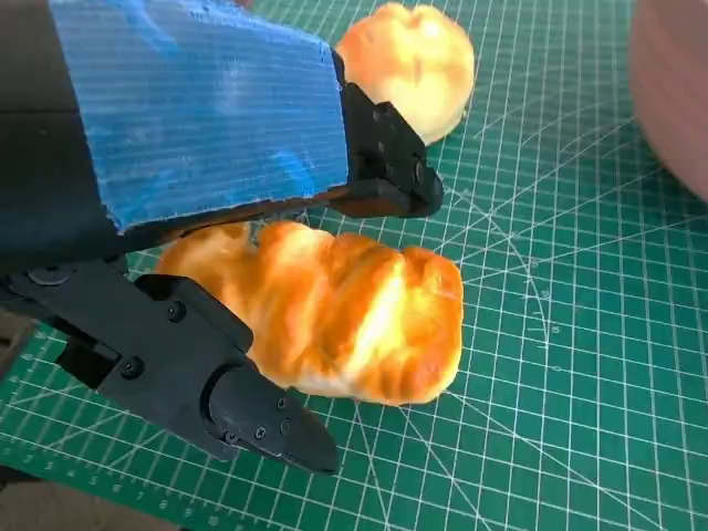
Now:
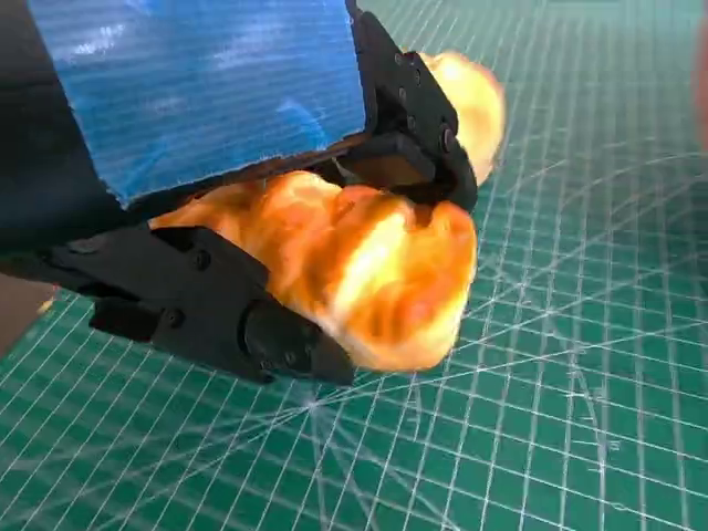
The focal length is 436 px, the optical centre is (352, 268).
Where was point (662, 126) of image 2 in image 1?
[603, 72]
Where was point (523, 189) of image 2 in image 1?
[489, 132]
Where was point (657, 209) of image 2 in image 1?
[595, 148]
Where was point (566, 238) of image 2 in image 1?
[524, 175]
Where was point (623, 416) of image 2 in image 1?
[563, 309]
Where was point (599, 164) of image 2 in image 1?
[551, 108]
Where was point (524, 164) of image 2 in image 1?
[489, 109]
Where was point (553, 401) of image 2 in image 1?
[514, 302]
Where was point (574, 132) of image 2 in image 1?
[531, 77]
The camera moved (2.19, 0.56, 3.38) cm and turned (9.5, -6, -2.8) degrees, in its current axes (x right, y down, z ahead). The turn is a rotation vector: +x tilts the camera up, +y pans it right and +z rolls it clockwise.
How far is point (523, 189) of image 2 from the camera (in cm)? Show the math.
In image 1: (489, 132)
Lens distortion: small
With the camera's turn undone = (489, 132) rotated by (-9.5, 6, 2.8) degrees = (540, 212)
Shift in y = 212 - 189 = 23 px
Pixels from centre = 212 - 268 = -56 px
Depth = (focal length · move down - pixels from centre · move ahead) / shift = (436 · 0.56 - (-56) · 3.38) / 23 = (244.16 - (-189.28)) / 23 = 433.44 / 23 = 18.8 cm
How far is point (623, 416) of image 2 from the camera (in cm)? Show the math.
In image 1: (563, 309)
Lens distortion: small
With the camera's turn undone = (563, 309) rotated by (-9.5, 6, 2.8) degrees = (627, 401)
Shift in y = 401 - 416 = -15 px
Pixels from centre = 401 - 268 = 133 px
Depth = (focal length · move down - pixels from centre · move ahead) / shift = (436 · 0.56 - 133 · 3.38) / (-15) = (244.16 - 449.54) / (-15) = -205.38 / (-15) = 13.7 cm
